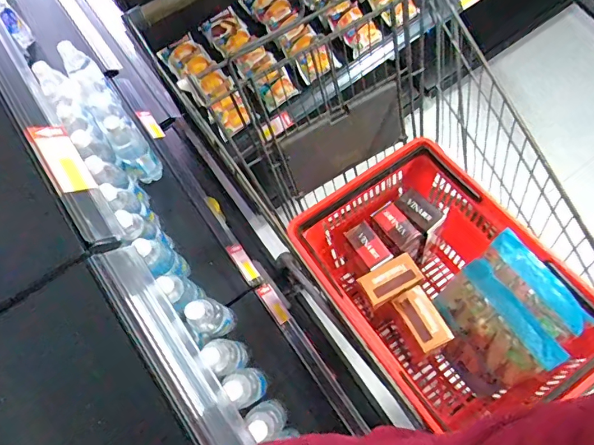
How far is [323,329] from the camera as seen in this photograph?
4.293 ft

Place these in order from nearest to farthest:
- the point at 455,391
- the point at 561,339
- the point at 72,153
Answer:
the point at 72,153 → the point at 561,339 → the point at 455,391

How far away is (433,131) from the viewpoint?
1007mm

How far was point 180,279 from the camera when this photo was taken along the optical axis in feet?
2.779

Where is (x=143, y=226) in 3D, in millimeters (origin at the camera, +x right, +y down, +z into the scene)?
(-305, 8, 893)

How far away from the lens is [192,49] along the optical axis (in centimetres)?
117.8

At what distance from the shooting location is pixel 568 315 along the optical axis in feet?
2.192

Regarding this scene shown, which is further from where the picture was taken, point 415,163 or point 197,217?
point 197,217

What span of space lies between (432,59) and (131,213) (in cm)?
66.4

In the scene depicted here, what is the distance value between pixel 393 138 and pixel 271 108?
35.5 cm

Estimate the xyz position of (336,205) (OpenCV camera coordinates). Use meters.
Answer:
(0.081, -0.034, 0.905)

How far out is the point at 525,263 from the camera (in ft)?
2.275

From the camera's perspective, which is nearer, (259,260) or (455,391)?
(455,391)

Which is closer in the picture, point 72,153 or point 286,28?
point 72,153

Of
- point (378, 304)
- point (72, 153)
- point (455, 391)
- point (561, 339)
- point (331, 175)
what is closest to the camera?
point (72, 153)

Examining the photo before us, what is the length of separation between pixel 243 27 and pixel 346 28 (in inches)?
10.77

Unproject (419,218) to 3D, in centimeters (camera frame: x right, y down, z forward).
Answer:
(23.2, -0.8, 84.1)

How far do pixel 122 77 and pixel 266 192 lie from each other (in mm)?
593

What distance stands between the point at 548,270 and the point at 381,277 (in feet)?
0.863

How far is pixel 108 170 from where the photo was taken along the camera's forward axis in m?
0.911

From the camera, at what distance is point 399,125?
932 mm

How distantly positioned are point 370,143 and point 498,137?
25.4cm

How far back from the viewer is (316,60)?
1.129m
